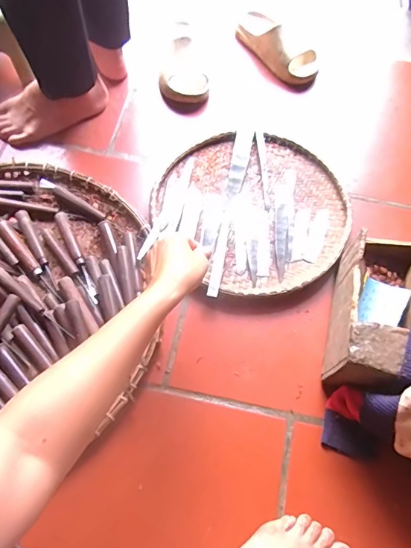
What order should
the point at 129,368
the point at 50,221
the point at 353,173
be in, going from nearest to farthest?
the point at 129,368 → the point at 50,221 → the point at 353,173

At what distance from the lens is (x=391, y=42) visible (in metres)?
0.946

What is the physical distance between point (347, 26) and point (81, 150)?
2.233 feet

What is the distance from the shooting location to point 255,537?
0.513 meters

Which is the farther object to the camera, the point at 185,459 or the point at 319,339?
the point at 319,339

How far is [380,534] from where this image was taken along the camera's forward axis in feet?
1.745

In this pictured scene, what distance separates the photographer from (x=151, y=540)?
525 millimetres

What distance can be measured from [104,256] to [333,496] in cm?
48.5

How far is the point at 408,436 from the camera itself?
0.477m

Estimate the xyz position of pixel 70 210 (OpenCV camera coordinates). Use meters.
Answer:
(-0.232, -0.109, 0.724)

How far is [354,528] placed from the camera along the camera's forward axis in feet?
1.748

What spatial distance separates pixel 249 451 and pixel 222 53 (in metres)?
0.736

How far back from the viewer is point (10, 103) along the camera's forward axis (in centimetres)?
78.8

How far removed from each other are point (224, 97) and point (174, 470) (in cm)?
67.5

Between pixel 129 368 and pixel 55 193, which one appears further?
pixel 55 193

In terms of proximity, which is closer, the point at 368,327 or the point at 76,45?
the point at 368,327

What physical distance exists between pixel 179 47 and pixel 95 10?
6.40 inches

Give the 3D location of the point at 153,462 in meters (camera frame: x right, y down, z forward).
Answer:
(-0.069, 0.249, 0.558)

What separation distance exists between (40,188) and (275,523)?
63.2 cm

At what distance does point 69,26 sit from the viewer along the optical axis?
2.127ft

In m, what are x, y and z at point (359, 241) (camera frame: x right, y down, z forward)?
(0.218, -0.046, 0.594)

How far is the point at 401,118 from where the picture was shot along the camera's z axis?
2.785 ft

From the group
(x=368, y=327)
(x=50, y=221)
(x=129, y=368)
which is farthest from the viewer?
(x=50, y=221)
